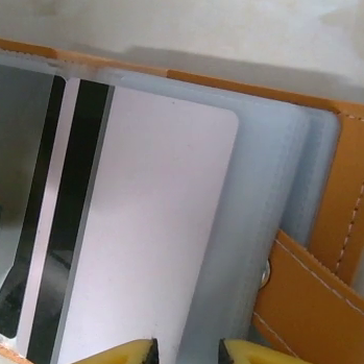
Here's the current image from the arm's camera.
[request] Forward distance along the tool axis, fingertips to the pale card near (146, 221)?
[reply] 0.021 meters.
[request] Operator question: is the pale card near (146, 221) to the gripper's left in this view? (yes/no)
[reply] Yes.
